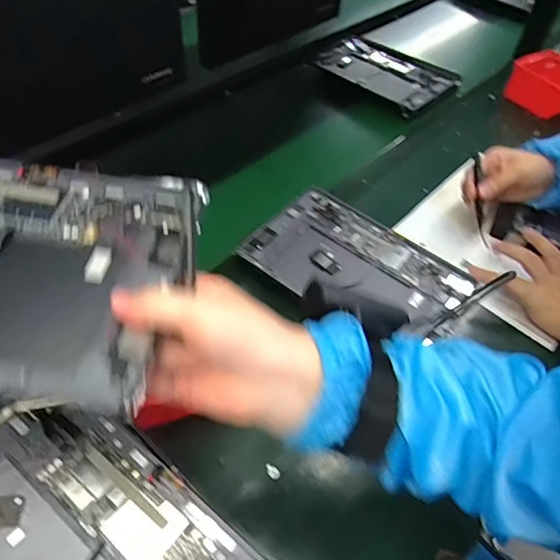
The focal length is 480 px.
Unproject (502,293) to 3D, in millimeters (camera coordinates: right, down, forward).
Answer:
(273, 16, 587)

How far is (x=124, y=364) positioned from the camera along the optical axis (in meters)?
0.252

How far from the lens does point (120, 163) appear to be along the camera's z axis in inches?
30.74

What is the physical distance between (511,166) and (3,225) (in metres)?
0.586

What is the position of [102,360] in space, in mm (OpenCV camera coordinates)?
(-94, 43, 253)

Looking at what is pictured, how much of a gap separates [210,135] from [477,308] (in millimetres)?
529

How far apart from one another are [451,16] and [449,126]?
480 mm

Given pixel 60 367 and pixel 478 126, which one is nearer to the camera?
pixel 60 367

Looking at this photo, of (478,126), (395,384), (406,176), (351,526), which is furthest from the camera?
(478,126)

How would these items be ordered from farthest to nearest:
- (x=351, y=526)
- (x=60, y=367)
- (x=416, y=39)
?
(x=416, y=39) > (x=351, y=526) > (x=60, y=367)

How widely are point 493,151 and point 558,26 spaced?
53.6 cm

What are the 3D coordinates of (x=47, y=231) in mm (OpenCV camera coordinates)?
(-149, -31, 306)

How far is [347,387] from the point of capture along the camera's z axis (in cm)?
26.5

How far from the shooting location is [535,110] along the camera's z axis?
85.8 cm

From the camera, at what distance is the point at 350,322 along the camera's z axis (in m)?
0.283

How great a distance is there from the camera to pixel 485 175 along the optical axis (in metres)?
0.634

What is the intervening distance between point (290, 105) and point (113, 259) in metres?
0.631

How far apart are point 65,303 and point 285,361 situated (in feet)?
0.433

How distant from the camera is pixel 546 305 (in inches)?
22.46

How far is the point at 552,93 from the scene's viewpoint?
2.657 feet

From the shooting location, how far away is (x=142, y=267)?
297mm

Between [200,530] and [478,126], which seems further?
[478,126]

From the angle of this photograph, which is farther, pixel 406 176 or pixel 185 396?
pixel 406 176
